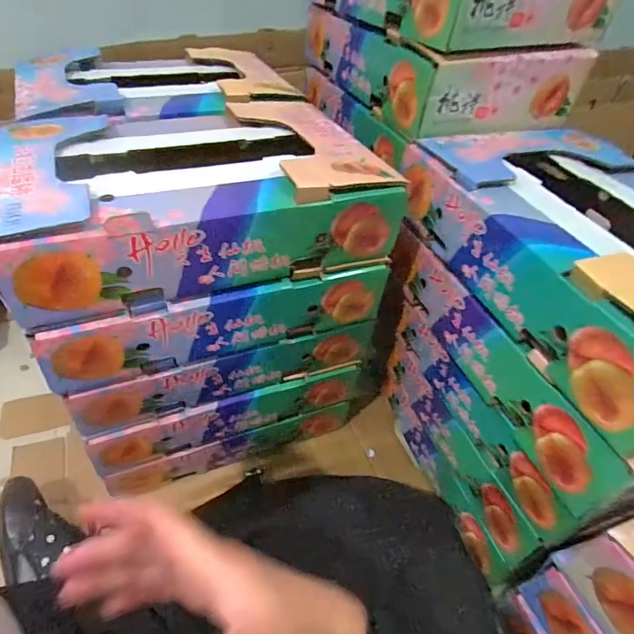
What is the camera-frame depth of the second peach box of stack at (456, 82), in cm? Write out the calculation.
Edge pixels: (306, 53), (578, 95)
True span across the view ≈ 42.9 cm
Span in pixels = √((578 − 306)² + (95 − 53)²) = 275 px
Focal length ≈ 440 px
Distance = focal length × true span ÷ span in pixels = 440 × 42.9 ÷ 275 = 68.6 cm
